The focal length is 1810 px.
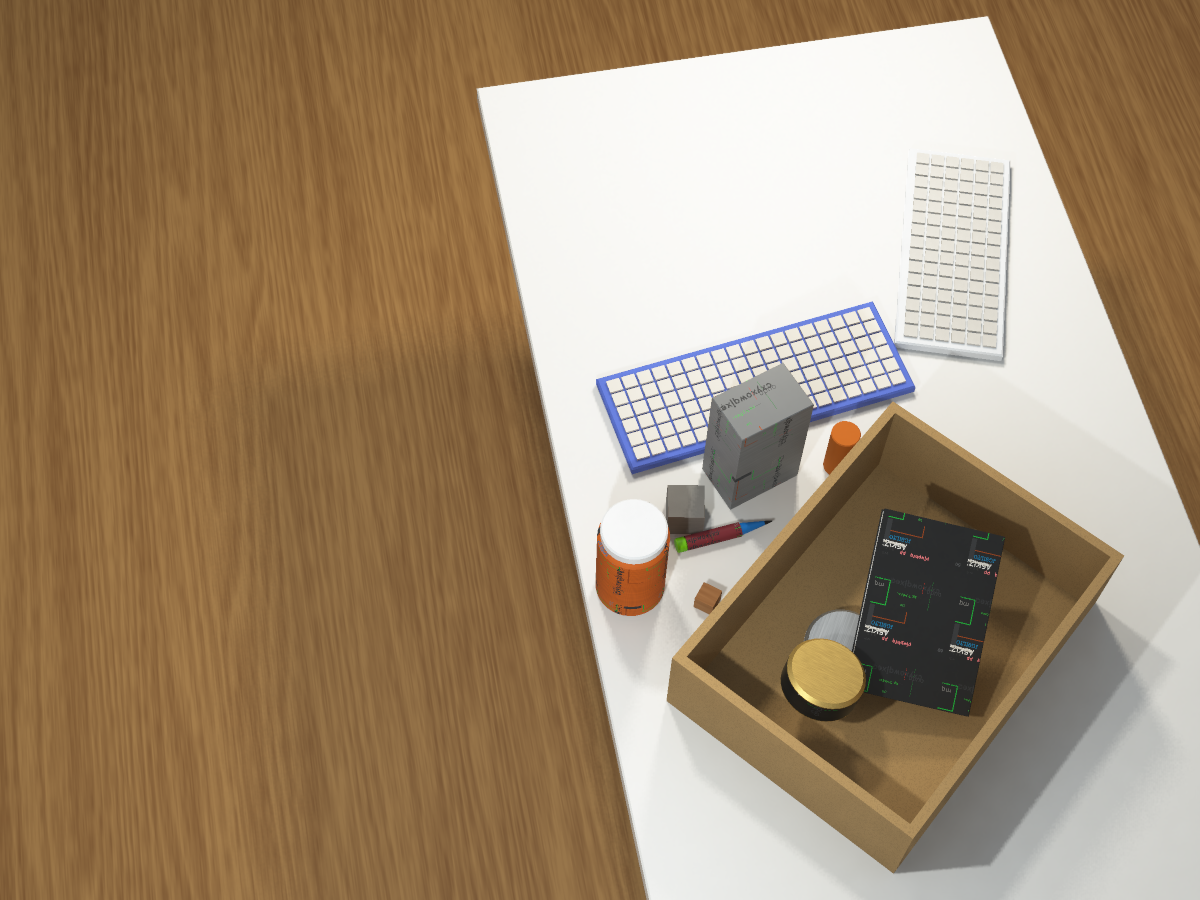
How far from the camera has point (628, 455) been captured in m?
2.100

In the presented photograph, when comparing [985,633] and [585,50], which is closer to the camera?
[985,633]

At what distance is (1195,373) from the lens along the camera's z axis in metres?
2.990

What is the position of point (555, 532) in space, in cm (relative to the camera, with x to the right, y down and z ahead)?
(-6.9, 12.9, 282.6)

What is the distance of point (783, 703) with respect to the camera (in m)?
1.966

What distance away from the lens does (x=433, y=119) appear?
322.4 cm

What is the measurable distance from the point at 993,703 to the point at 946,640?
95 mm

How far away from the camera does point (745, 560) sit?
80.80 inches

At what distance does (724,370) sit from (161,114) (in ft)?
4.915

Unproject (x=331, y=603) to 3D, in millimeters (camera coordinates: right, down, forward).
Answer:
(-410, 234, 2761)

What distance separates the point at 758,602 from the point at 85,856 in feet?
3.727

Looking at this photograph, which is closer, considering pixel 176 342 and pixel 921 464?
pixel 921 464

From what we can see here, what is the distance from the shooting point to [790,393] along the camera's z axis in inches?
77.63

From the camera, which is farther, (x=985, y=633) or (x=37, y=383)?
(x=37, y=383)

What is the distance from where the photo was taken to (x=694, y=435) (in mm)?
2115

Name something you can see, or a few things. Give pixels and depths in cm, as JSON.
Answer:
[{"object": "marker", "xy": [716, 535], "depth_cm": 204.9}]

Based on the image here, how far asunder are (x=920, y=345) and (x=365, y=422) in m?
1.063

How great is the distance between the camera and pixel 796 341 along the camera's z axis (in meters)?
2.181
